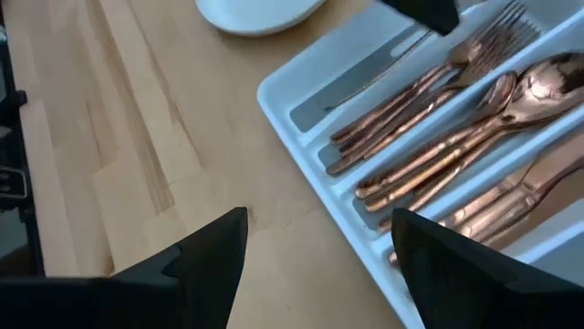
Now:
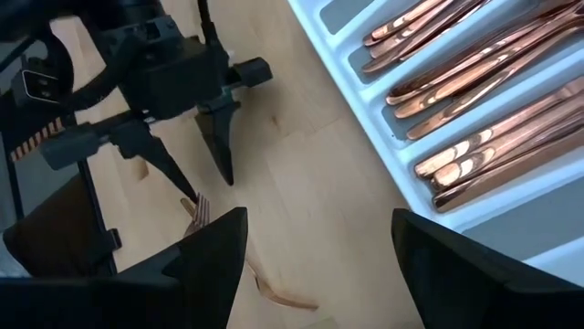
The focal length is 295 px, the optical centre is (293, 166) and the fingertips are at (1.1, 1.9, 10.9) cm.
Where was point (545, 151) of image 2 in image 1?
[501, 237]
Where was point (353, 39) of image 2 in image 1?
[322, 137]
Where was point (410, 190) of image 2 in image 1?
[384, 281]
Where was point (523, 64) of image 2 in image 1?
[465, 164]
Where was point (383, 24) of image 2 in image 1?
[348, 125]
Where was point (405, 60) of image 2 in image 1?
[370, 157]
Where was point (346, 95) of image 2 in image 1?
[316, 188]
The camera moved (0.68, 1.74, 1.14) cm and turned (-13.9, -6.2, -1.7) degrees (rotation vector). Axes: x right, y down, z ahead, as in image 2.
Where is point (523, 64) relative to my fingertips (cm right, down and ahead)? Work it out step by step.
Same point in image 1: (465, 164)
Lens distortion: small
Corrected for the turn = (465, 164) rotated by (13.9, 6.2, 1.7) degrees = (518, 94)
Disparity in y = 94 - 64 = 30 px
Pixels from centre = 94 - 166 = -72 px
Depth = (focal length * move down - pixels from centre * move ahead) / disparity = (295 * 1.74 - (-72) * 1.14) / 30 = (513.3 - (-82.08)) / 30 = 595.38 / 30 = 19.8 cm
Right of the camera ≈ 15.6 cm
Down from the camera ≈ -7.0 cm
From the fingertips = (right, down, depth) - fingertips = (15.6, -7.0, 19.8) - (1.1, 1.9, 10.9) = (14.5, -8.9, 8.9) cm
Is that point where the fingertips would close? no
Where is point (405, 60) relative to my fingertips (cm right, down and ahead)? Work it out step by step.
Same point in image 1: (370, 157)
Lens distortion: small
Corrected for the turn = (370, 157) rotated by (13.9, 6.2, 1.7) degrees = (410, 85)
Disparity in y = 85 - 60 = 25 px
Pixels from centre = 85 - 166 = -81 px
Depth = (focal length * move down - pixels from centre * move ahead) / disparity = (295 * 1.74 - (-81) * 1.14) / 25 = (513.3 - (-92.34)) / 25 = 605.64 / 25 = 24.2 cm
Right of the camera = (x - centre x) * depth / focal length = (405 - 293) * 24.2 / 295 = 9.2 cm
Down from the camera = (y - centre y) * depth / focal length = (60 - 166) * 24.2 / 295 = -8.7 cm
From the fingertips = (right, down, depth) - fingertips = (9.2, -8.7, 24.2) - (1.1, 1.9, 10.9) = (8.1, -10.6, 13.3) cm
Is that point where the fingertips would close? no
